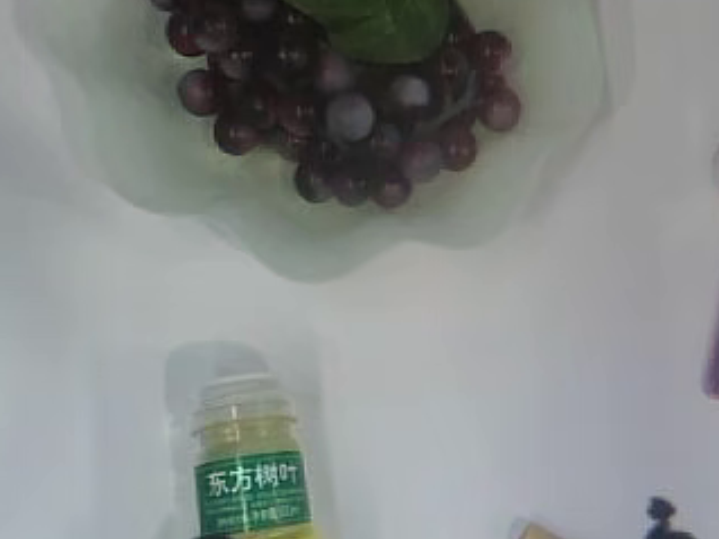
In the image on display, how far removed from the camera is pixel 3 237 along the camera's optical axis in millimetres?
467

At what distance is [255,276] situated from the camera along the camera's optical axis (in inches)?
18.61

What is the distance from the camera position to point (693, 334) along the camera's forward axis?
0.484 meters

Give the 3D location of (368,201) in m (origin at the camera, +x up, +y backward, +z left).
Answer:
(0.028, -0.464, -0.004)

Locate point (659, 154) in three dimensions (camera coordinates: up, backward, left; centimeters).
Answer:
(5.3, -50.3, -13.7)

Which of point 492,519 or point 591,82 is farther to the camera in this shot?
point 591,82

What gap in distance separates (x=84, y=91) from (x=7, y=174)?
0.053 m

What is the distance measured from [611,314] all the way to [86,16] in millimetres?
251

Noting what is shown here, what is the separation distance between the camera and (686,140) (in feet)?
1.661

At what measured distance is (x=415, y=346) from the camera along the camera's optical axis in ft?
1.547

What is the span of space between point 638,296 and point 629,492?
3.41 inches

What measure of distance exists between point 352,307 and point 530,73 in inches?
4.90

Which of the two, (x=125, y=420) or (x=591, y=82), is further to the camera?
(x=591, y=82)

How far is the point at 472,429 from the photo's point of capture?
1.525ft

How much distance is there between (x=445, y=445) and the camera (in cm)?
46.2

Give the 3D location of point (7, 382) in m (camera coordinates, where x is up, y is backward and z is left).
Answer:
(-0.045, -0.453, 0.140)

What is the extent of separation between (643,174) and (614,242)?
36mm

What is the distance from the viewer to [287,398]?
1.514 feet

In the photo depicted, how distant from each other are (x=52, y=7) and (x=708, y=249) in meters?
0.295

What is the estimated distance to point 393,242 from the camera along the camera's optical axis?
0.479 m
